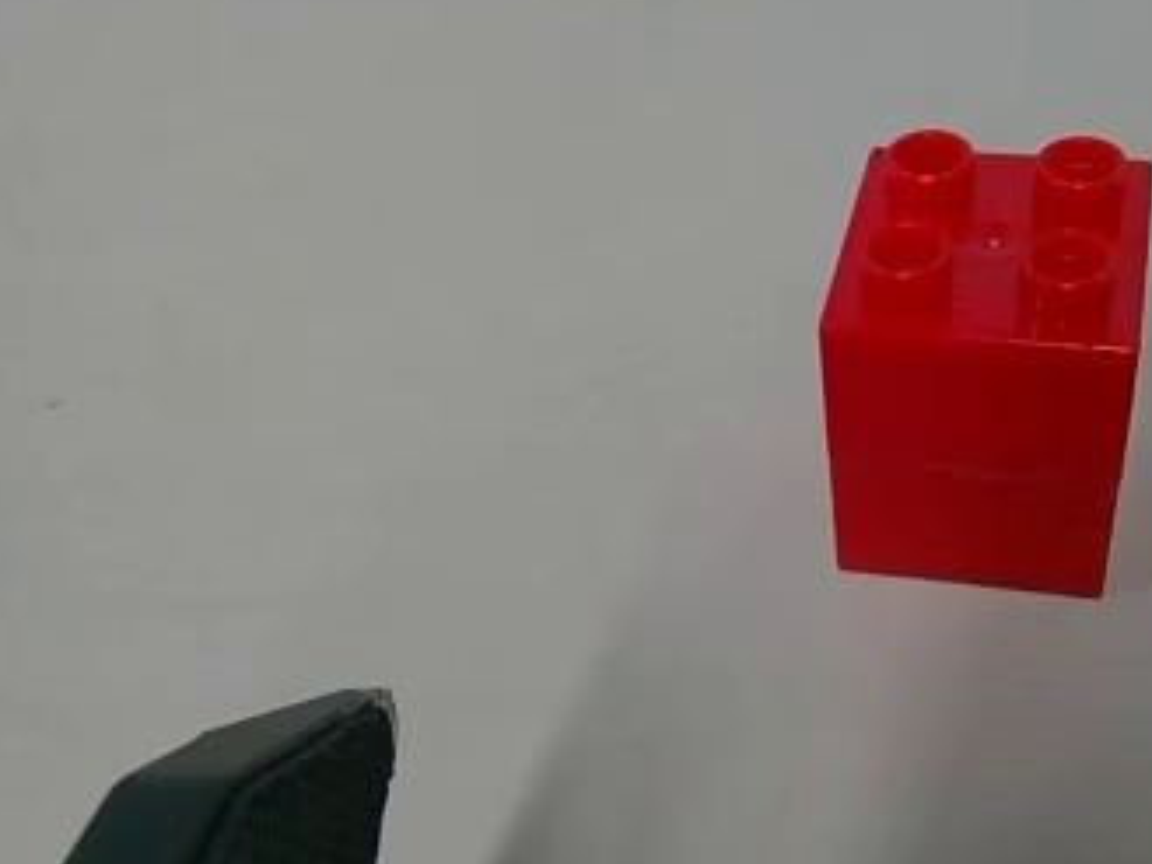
The red cube seen at column 985, row 365 — depth? 4.7 inches or so.
Planning a pinch grasp on the red cube seen at column 985, row 365: how wide is it? Best guess: 1.1 inches.
how long is the red cube seen at column 985, row 365 Estimated 1.7 inches.
